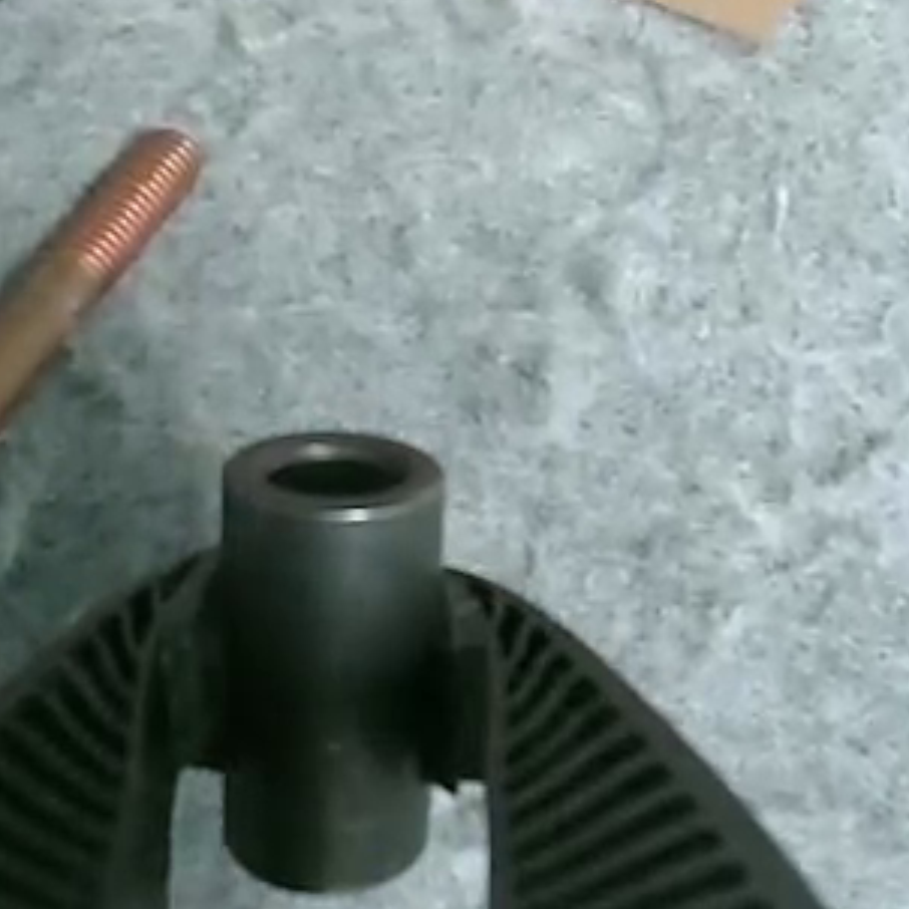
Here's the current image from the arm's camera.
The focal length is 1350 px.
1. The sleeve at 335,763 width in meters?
approx. 0.024 meters
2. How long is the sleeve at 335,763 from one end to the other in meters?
approx. 0.040 meters
